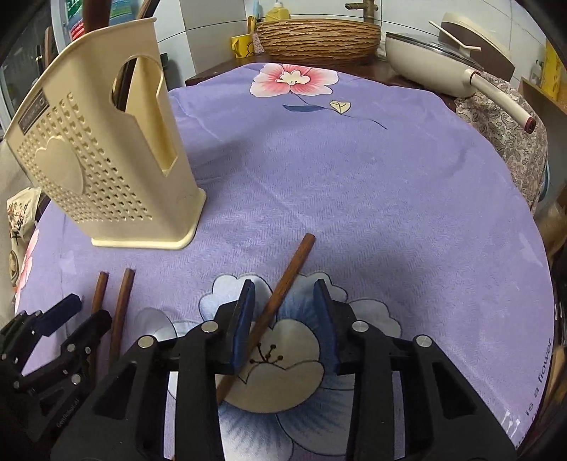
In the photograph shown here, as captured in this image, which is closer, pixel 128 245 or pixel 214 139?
pixel 128 245

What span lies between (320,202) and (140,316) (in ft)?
0.521

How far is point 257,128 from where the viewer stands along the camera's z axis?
0.790 ft

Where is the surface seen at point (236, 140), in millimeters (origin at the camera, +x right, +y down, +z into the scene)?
(-53, -100, 230)

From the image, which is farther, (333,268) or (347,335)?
(333,268)

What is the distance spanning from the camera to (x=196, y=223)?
162mm

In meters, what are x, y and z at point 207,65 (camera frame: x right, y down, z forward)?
(-0.278, -0.597, 0.598)

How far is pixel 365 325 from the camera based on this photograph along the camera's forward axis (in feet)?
0.251

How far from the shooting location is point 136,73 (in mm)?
73

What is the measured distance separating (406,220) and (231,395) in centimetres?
16.4

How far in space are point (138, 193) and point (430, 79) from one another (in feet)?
1.874

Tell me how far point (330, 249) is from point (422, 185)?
0.361 ft

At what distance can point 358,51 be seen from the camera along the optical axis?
411mm

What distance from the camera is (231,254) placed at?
14.5 centimetres

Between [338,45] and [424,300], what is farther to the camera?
[338,45]

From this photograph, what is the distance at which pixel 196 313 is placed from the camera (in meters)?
0.122

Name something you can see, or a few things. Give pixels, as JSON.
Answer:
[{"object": "woven basin", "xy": [315, 35]}, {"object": "long handle", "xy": [503, 99]}]

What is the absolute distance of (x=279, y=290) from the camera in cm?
12.6
